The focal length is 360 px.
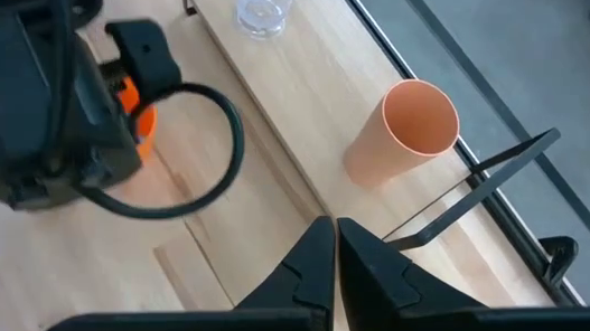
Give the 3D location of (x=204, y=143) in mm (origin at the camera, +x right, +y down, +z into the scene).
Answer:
(-112, -27, 458)

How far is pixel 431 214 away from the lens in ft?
1.557

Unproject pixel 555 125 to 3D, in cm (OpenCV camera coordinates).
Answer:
(127.6, -19.5, 172.6)

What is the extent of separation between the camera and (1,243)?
37.8cm

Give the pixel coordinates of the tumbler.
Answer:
(405, 132)

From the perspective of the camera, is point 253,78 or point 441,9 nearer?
point 253,78

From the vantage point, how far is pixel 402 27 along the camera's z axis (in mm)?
1744

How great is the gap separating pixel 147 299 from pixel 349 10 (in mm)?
452

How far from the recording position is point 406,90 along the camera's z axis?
34.1 cm

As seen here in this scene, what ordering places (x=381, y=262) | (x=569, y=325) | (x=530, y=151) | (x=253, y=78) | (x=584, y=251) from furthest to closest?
(x=584, y=251), (x=253, y=78), (x=530, y=151), (x=381, y=262), (x=569, y=325)

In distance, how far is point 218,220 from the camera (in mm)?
429

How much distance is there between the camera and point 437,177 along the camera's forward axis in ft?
1.501

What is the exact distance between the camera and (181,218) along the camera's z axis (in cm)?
42.2

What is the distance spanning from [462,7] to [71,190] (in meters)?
2.150

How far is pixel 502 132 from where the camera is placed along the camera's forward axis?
1643 millimetres

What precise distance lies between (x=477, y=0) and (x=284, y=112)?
1966 mm

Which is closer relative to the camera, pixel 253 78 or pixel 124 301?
pixel 124 301

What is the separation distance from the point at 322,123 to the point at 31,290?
0.355 m
